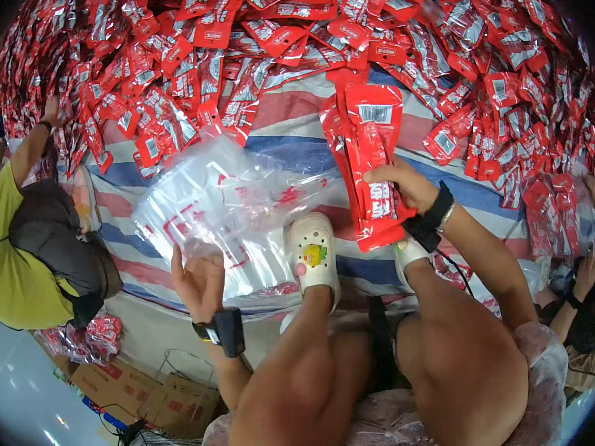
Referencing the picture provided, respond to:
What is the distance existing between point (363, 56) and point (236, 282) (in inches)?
23.71

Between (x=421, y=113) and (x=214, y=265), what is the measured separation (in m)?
0.480

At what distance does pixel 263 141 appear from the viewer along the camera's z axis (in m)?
0.447

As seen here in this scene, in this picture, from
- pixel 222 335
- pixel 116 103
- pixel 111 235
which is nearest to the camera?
pixel 222 335

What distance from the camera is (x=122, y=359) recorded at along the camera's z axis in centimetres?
100.6

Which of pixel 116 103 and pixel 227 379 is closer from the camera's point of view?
pixel 227 379

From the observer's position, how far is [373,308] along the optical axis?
0.398 meters

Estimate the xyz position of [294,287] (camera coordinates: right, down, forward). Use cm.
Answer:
(-0.7, 16.1, 55.4)

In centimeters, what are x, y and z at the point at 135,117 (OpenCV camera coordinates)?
(-39.4, -26.4, 41.1)

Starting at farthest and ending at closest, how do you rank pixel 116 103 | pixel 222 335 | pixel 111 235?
pixel 111 235 → pixel 116 103 → pixel 222 335

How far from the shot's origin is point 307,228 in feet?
1.497

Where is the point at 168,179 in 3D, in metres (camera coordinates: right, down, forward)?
(-0.306, -0.106, 0.477)

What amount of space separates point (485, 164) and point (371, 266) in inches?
15.50

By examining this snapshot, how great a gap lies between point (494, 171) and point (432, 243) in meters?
0.319

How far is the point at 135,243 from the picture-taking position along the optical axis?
1.896 ft

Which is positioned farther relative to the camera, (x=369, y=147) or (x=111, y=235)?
(x=111, y=235)

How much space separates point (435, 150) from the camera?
0.402 m

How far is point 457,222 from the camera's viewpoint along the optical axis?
256mm

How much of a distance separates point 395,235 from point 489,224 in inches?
15.65

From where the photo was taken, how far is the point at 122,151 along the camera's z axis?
0.482 m

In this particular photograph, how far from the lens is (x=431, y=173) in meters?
0.432

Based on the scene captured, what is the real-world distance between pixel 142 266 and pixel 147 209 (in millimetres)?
232

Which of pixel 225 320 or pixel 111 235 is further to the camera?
pixel 111 235
